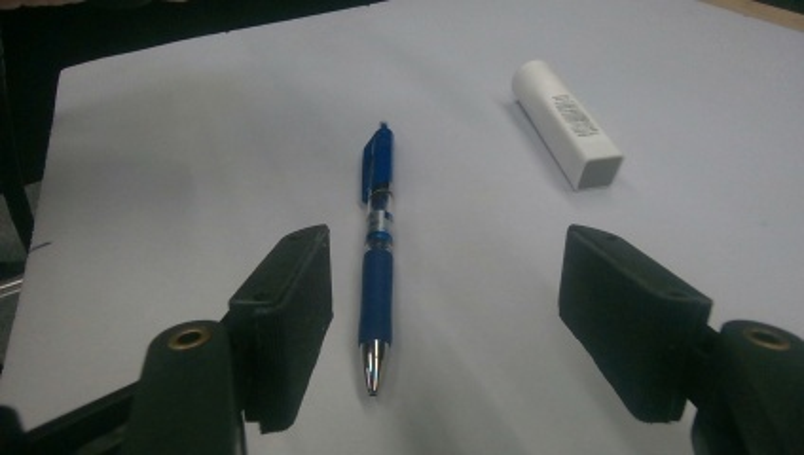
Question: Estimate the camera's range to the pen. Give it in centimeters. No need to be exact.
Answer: 21cm

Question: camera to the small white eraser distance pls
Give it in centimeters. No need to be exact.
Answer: 18cm

